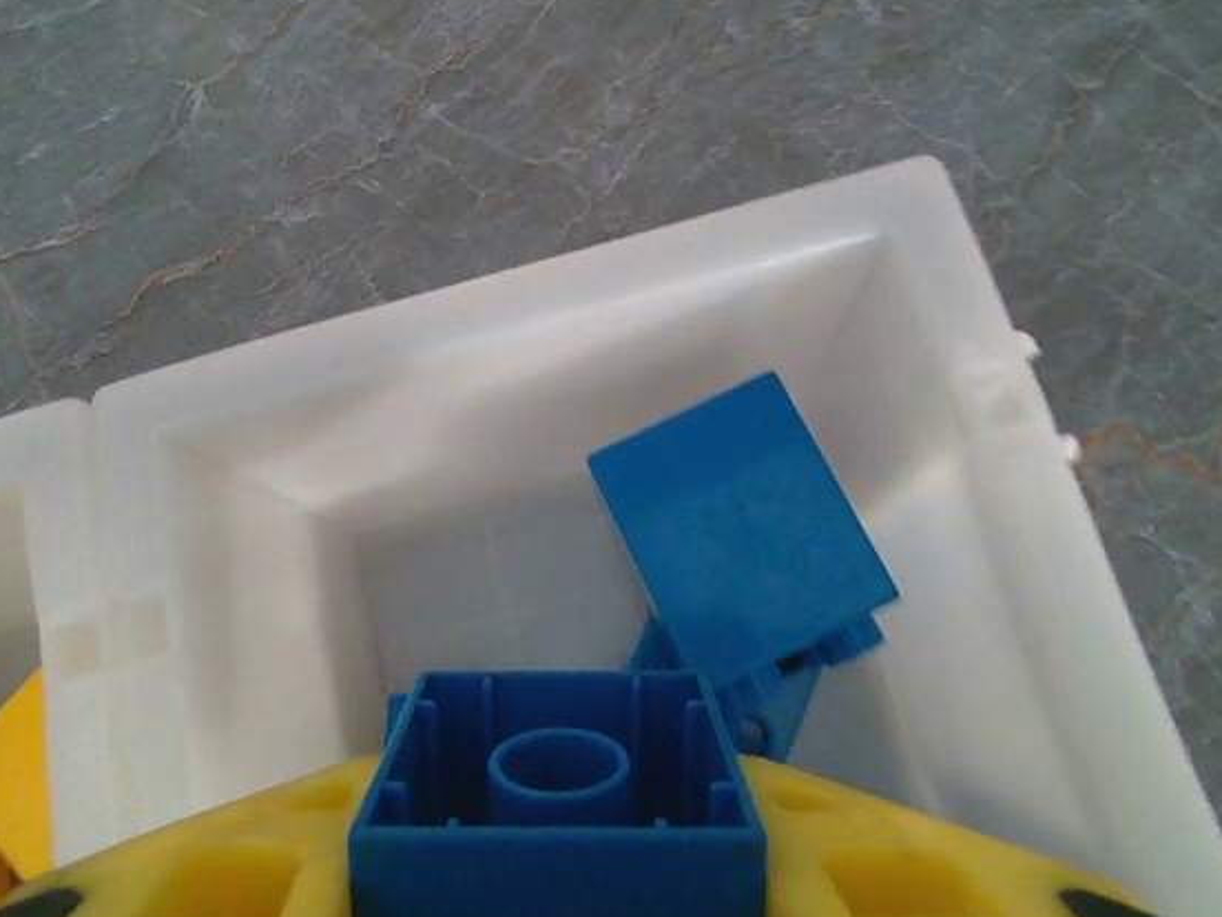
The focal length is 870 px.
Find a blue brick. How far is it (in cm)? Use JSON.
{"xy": [556, 880], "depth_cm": 6.9}
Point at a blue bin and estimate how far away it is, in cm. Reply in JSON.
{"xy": [578, 393], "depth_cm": 13.3}
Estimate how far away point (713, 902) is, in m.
0.069
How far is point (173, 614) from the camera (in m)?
0.109
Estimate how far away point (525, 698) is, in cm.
9.8
